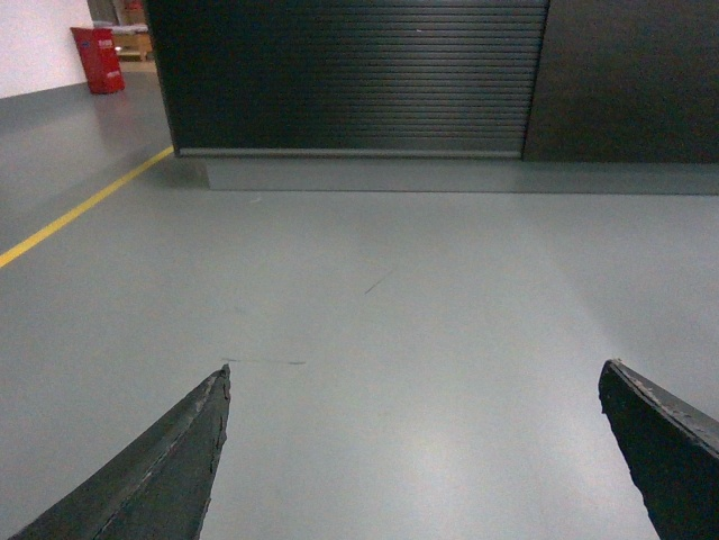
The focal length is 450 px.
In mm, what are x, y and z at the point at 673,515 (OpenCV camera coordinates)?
(52, 41, 77)

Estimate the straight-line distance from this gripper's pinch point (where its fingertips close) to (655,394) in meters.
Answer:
0.050

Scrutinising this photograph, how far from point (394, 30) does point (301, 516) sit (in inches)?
57.75

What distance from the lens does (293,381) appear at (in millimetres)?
946

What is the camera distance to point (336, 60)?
1.567 m

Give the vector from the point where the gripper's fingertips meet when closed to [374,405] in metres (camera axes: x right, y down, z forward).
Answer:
(0.002, 0.227, 0.790)

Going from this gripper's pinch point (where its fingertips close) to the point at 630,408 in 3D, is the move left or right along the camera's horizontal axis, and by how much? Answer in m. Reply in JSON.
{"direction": "right", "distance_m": 0.041}

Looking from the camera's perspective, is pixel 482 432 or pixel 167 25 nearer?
pixel 482 432

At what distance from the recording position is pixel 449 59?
61.07 inches

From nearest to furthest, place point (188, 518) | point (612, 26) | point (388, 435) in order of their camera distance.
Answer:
1. point (188, 518)
2. point (388, 435)
3. point (612, 26)

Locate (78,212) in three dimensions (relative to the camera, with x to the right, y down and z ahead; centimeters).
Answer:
(-110.9, -25.5, 170.8)

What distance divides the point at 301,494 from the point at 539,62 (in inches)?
59.83

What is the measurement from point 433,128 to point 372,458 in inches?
49.68

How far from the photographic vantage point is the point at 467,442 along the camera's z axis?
0.815 metres

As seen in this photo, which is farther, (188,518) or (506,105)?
(506,105)

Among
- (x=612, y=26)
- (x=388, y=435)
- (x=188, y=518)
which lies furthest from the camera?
(x=612, y=26)

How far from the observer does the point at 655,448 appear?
8.0 centimetres

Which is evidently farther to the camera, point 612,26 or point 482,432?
point 612,26

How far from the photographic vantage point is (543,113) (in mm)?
1615

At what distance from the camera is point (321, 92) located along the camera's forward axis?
162.3cm

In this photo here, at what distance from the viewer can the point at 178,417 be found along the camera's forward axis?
0.084 metres

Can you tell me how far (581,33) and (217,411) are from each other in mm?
1781

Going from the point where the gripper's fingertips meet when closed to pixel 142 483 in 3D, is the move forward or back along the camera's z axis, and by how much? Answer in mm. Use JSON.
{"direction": "back", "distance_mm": 32}

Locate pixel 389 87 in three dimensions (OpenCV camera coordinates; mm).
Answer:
(71, -683, 1604)

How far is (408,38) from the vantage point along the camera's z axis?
1.523 meters

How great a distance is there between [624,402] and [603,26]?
5.820 feet

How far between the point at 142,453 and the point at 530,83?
5.806ft
